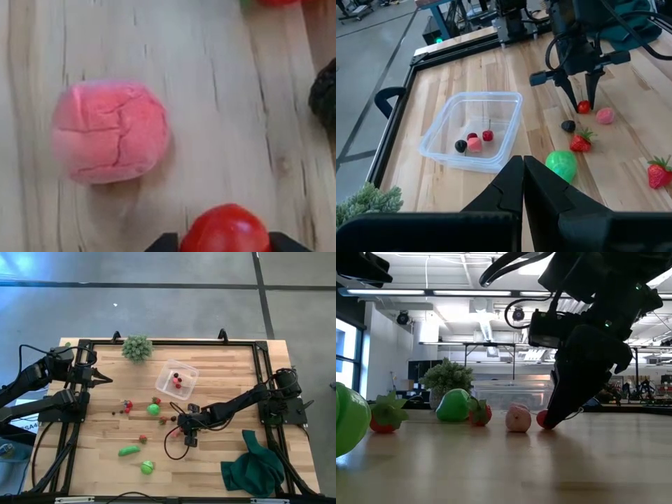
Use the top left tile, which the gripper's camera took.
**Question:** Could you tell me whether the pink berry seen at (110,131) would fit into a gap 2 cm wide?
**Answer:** no

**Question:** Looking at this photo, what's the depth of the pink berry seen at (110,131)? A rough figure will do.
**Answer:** Looking through the camera, the pink berry seen at (110,131) is about 10 cm away.

